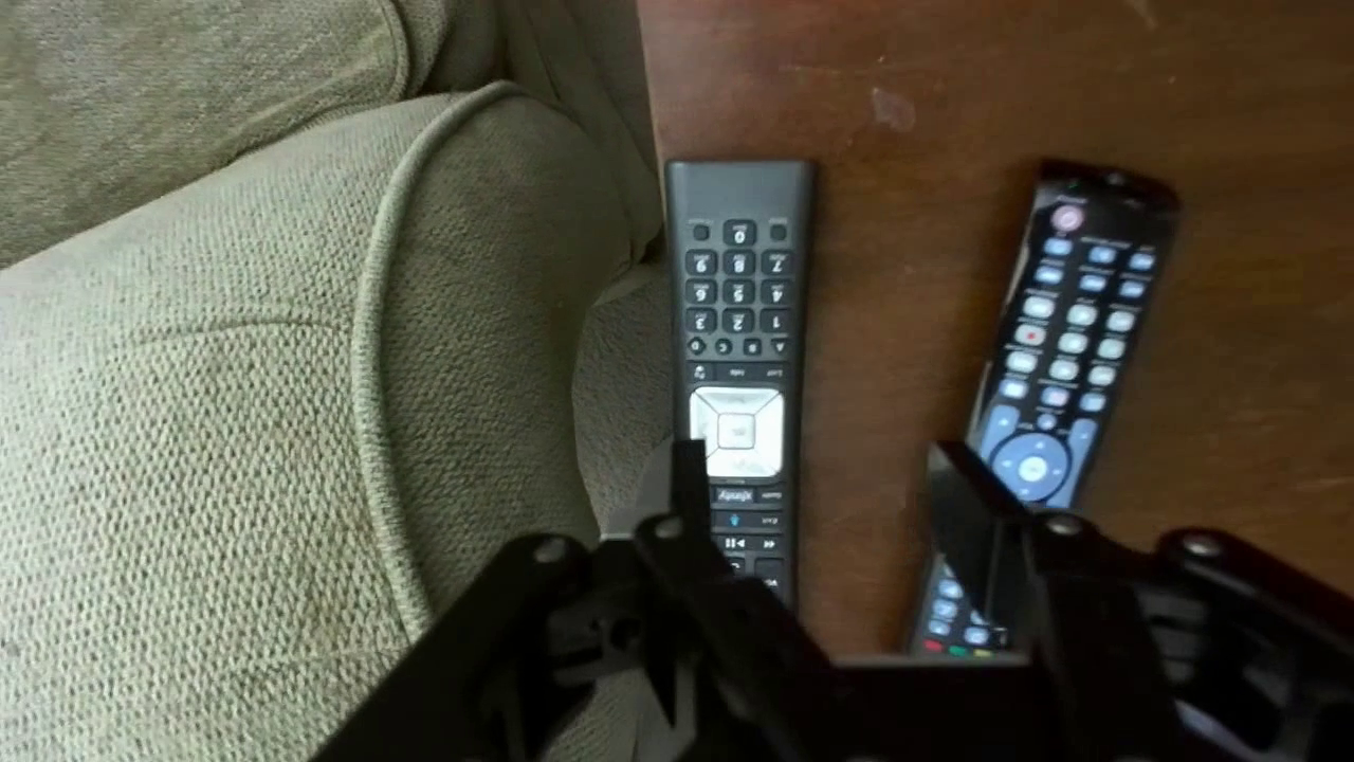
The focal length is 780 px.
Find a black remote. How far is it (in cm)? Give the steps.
Pixel: (740, 202)
Edge pixels: (675, 379), (800, 384)
Span in pixels = sqrt((800 - 675)^2 + (384 - 379)^2) = 125 px
True span: about 4.5 cm
Distance = focal length * true span / span in pixels = 780 * 4.5 / 125 = 28.1 cm
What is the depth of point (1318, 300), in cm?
27.7
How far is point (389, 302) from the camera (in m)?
0.257
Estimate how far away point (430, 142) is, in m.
0.328
